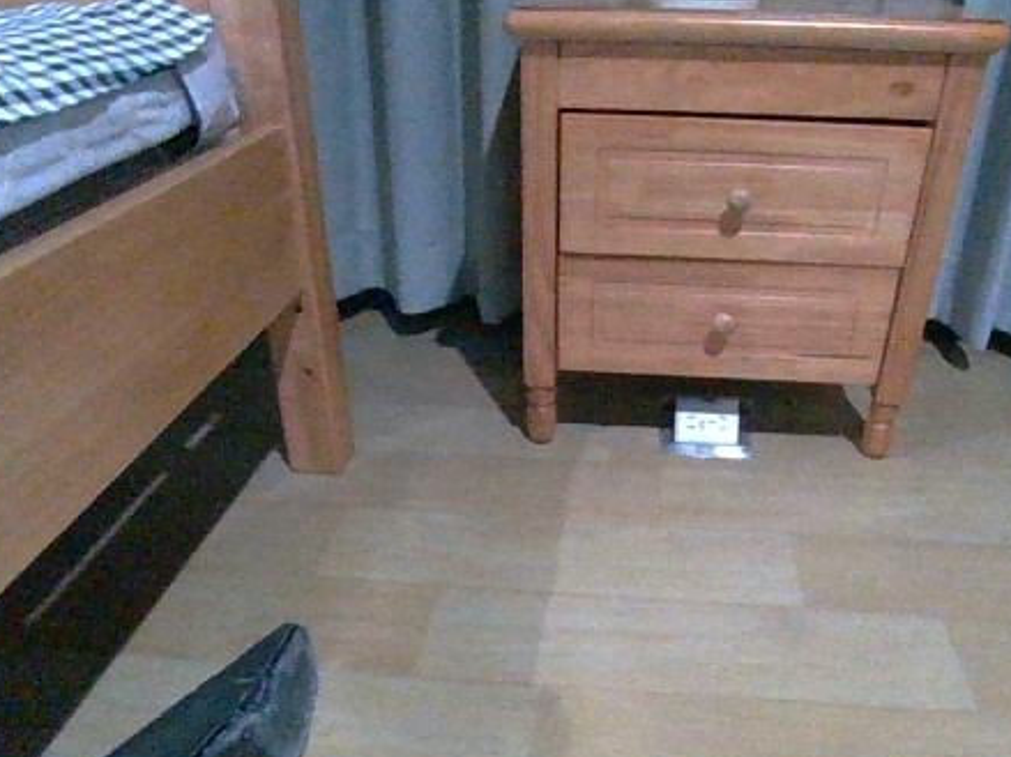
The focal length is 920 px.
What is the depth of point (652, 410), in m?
1.22
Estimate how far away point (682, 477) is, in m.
1.09
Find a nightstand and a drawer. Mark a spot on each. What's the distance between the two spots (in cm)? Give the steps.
Nightstand: pixel (740, 171), depth ≈ 93.6 cm
Drawer: pixel (652, 185), depth ≈ 94.7 cm
Gap in the image plane ≈ 8.9 cm
Depth gap = 94.7 - 93.6 = 1.1 cm
Distance = sqrt(gap in the image plane^2 + depth gap^2) = sqrt(8.9^2 + 1.1^2) = 9.0 cm
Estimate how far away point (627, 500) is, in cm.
104.2
